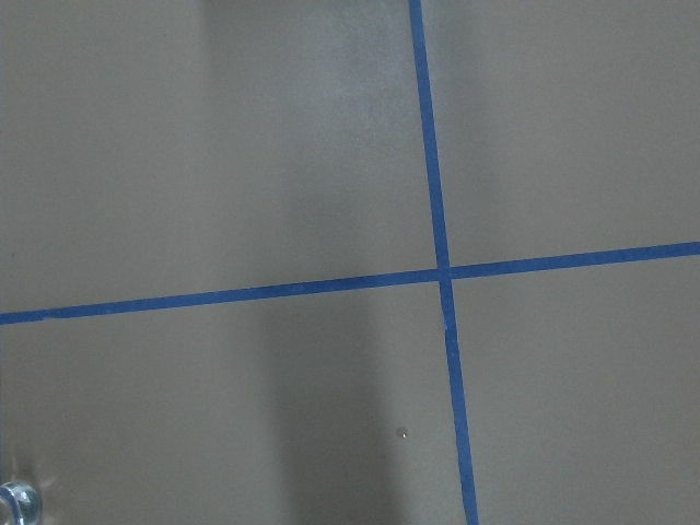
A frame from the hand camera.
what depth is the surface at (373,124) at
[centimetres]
About 42.4cm
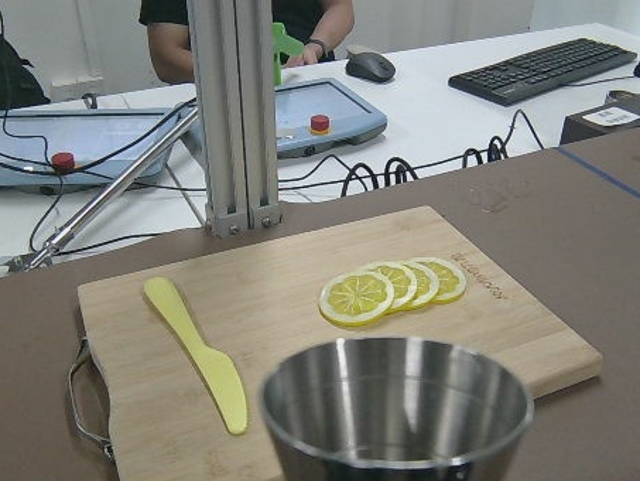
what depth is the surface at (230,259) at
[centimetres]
About 55.8cm
